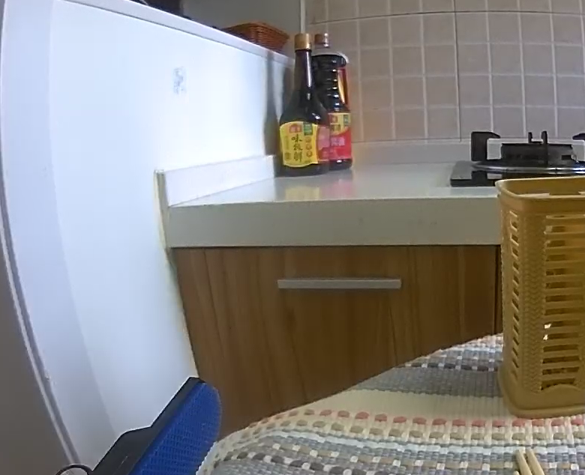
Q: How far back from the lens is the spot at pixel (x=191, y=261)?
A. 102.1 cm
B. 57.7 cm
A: B
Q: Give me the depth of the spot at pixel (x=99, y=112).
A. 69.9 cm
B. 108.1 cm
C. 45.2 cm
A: C
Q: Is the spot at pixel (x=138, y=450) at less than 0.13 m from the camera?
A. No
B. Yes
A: B
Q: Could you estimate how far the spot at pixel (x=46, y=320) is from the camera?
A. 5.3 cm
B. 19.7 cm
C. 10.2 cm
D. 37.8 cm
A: D
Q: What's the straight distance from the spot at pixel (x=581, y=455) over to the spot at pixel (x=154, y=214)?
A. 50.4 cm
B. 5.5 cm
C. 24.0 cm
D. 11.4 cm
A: A
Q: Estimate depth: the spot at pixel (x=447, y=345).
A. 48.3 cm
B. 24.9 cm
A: A
